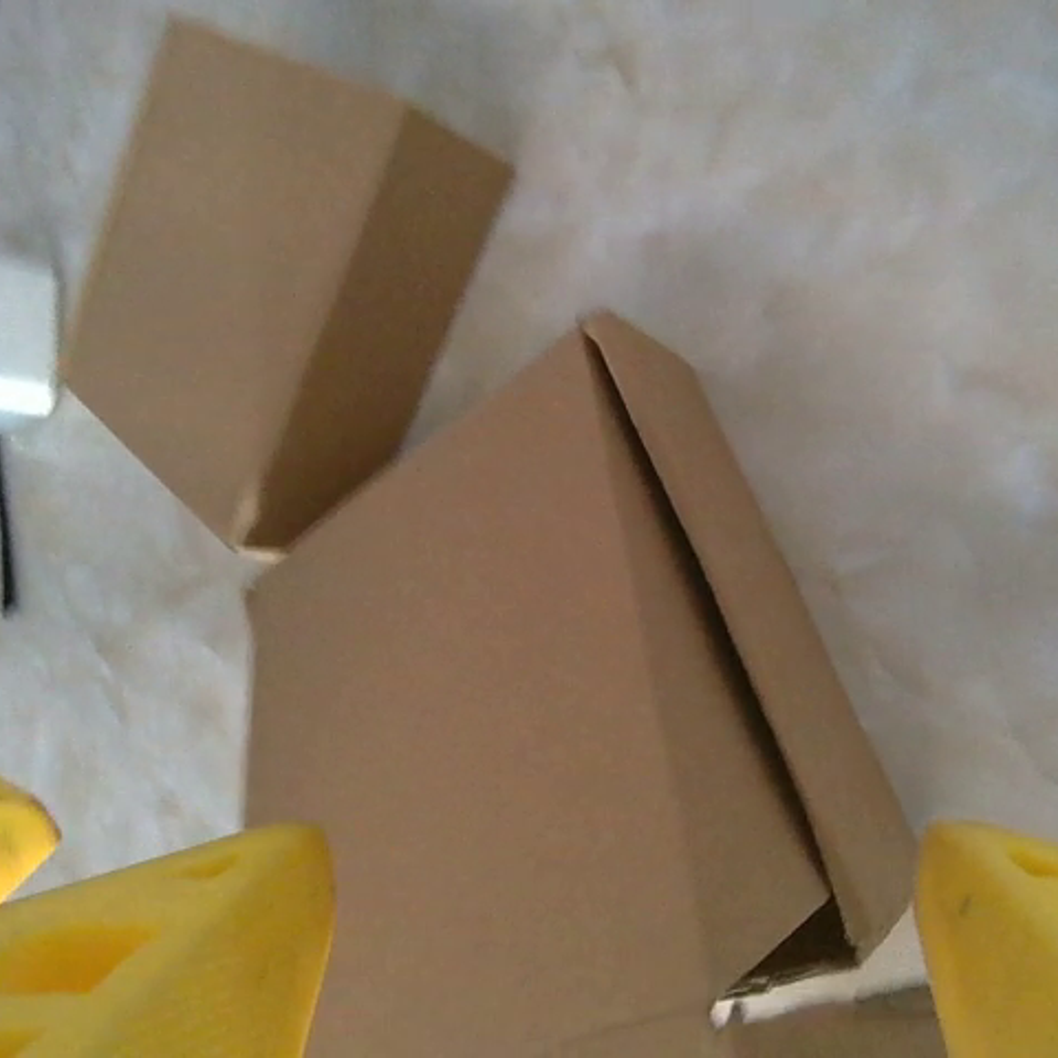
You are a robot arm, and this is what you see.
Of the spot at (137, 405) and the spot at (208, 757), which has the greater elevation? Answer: the spot at (137, 405)
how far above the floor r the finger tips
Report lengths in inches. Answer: ~5.5 inches
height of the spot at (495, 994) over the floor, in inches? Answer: ~3.7 inches
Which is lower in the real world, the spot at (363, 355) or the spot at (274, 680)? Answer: the spot at (363, 355)
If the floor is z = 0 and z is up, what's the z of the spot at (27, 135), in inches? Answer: ~0.0 inches
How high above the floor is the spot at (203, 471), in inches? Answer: ~2.0 inches
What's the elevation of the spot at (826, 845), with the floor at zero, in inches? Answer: ~2.2 inches
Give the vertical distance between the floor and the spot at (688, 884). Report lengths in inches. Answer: ~3.6 inches
